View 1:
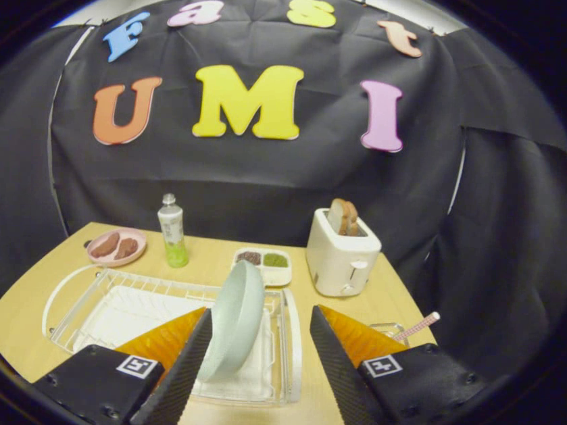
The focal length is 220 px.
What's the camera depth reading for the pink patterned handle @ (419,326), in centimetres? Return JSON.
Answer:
{"value_cm": 21}
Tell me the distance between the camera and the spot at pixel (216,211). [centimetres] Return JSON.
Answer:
{"value_cm": 73}
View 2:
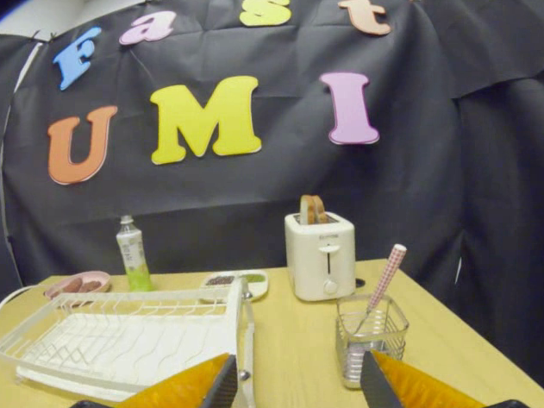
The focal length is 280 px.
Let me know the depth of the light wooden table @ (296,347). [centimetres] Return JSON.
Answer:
{"value_cm": 36}
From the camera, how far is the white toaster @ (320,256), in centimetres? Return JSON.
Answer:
{"value_cm": 49}
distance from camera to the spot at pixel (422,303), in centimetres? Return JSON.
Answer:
{"value_cm": 43}
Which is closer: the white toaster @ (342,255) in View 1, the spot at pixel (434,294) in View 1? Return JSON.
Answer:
{"value": "white toaster @ (342,255) in View 1"}
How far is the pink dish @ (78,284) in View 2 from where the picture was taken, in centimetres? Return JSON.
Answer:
{"value_cm": 62}
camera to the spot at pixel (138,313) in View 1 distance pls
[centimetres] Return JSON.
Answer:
{"value_cm": 32}
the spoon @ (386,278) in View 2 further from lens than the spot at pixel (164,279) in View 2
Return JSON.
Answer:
{"value": false}
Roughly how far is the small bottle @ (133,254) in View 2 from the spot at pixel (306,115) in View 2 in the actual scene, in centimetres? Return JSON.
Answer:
{"value_cm": 66}
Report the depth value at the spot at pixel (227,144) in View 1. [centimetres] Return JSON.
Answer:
{"value_cm": 66}
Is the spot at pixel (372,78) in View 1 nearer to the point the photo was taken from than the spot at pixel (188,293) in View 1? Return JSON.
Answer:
{"value": false}
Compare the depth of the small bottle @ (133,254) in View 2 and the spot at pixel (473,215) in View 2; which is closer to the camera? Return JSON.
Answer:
{"value": "small bottle @ (133,254) in View 2"}
